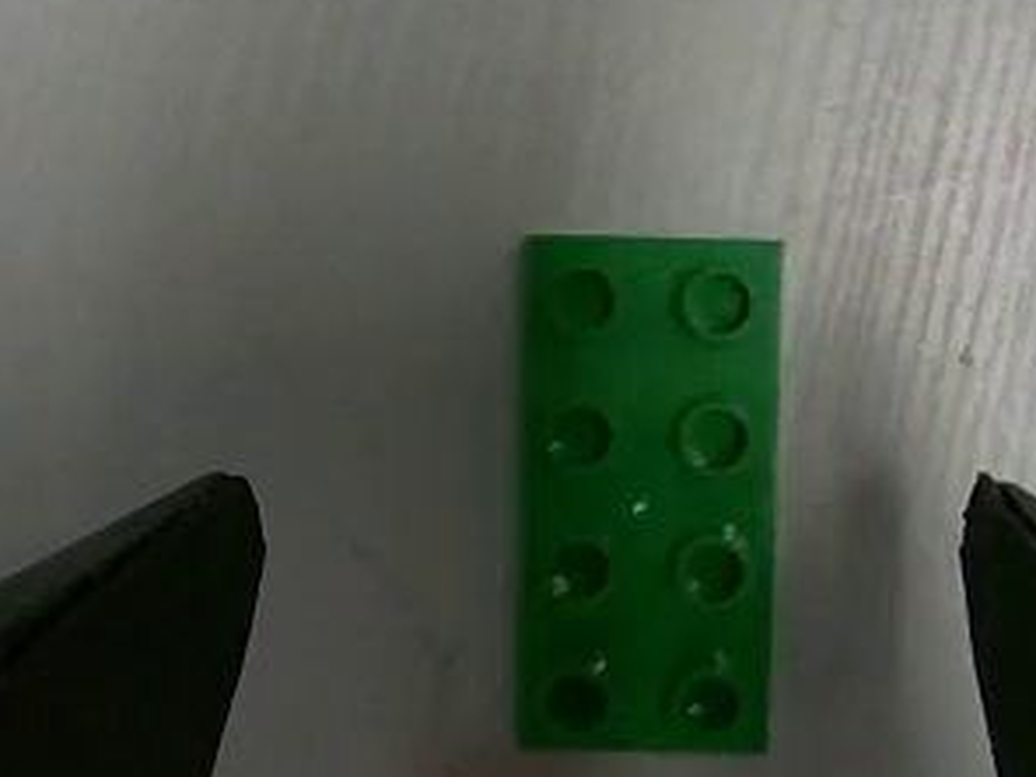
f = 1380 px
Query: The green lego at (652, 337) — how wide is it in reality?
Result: 3.1 cm
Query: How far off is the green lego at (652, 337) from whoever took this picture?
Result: 16.7 cm
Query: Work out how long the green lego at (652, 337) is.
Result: 6.3 cm
